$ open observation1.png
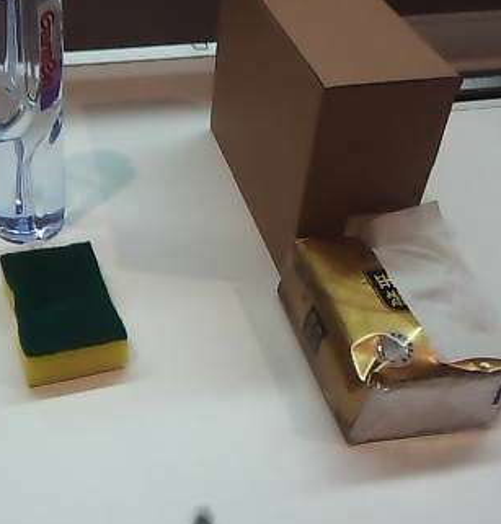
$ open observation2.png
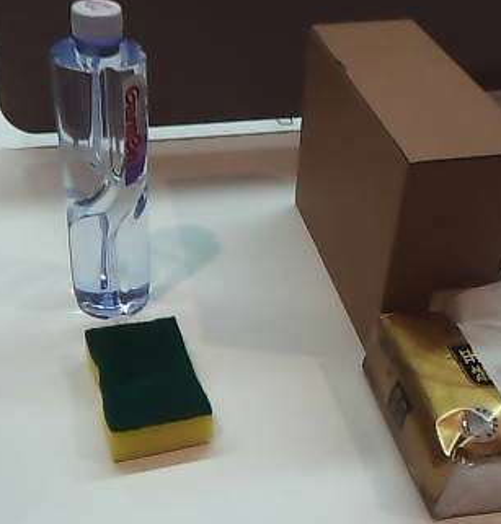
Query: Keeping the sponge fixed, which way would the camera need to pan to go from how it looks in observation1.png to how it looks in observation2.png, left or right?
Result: left
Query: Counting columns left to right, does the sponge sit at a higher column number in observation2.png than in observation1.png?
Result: yes
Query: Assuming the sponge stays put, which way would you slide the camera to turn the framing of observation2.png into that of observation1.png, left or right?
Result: right
